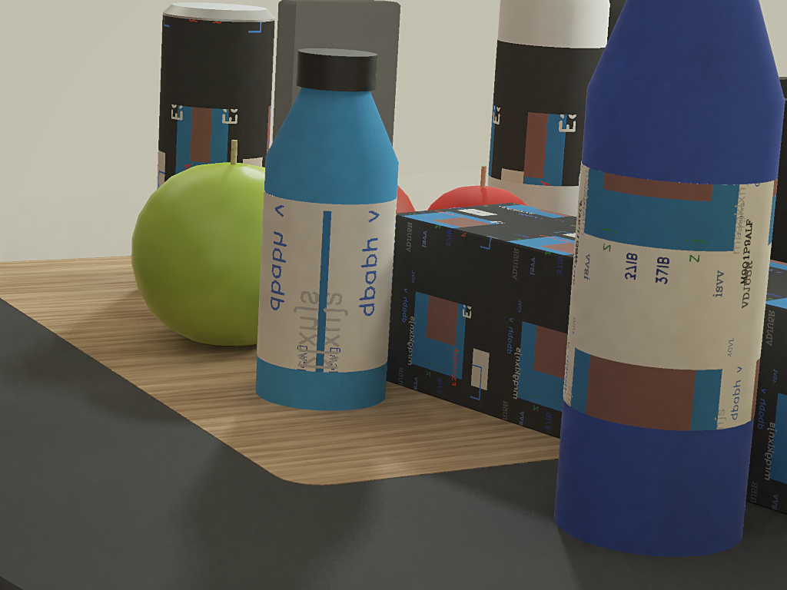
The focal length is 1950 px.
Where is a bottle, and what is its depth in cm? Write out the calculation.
Position in the image: (327, 241)
Edges: (319, 409), (337, 49)
Apparent size = √((337 − 319)² + (409 − 49)²) = 360 px
Real size ≈ 13.5 cm
Depth = focal length × real size ÷ apparent size = 1950 × 13.5 ÷ 360 = 73.1 cm
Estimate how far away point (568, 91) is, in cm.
104.9
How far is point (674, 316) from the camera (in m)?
0.579
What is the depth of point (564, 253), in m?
0.707
